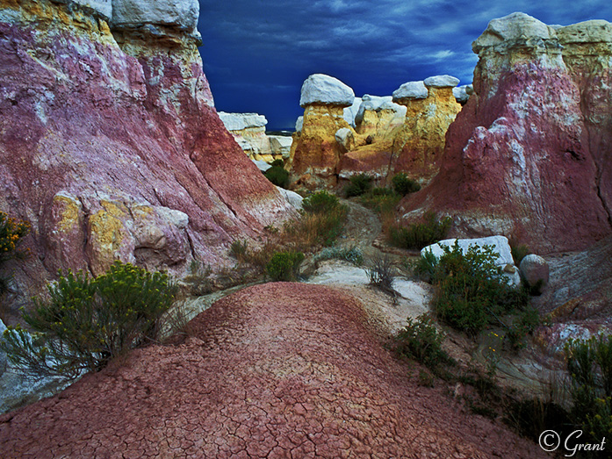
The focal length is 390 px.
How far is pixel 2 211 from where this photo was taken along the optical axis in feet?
16.5

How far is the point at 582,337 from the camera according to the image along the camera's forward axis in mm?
3825

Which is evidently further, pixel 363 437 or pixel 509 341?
pixel 509 341

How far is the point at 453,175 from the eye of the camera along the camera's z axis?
27.6 ft

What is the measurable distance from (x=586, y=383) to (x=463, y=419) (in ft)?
2.97

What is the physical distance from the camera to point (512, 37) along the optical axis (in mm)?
8260

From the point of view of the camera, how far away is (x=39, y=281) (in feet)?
16.1

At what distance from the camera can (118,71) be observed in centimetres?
693

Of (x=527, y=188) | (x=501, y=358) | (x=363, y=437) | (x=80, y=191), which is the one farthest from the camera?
(x=527, y=188)

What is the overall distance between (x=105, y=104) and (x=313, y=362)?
234 inches

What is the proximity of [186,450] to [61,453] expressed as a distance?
646 mm

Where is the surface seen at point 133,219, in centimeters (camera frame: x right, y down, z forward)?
(-256, -14, 581)

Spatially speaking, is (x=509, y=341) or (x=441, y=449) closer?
(x=441, y=449)

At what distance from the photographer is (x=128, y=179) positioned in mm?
6298

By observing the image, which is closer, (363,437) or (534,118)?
(363,437)

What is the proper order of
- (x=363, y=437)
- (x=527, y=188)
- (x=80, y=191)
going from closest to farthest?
(x=363, y=437)
(x=80, y=191)
(x=527, y=188)

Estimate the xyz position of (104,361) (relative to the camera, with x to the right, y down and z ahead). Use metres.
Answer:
(-1.53, 1.00, 2.96)

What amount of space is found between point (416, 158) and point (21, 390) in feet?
42.1

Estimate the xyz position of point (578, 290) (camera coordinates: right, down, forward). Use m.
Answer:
(3.49, 0.79, 5.02)

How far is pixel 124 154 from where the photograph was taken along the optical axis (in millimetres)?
6516

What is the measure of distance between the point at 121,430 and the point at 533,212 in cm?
756

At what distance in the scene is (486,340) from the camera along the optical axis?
4458 mm

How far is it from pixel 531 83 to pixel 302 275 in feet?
20.6
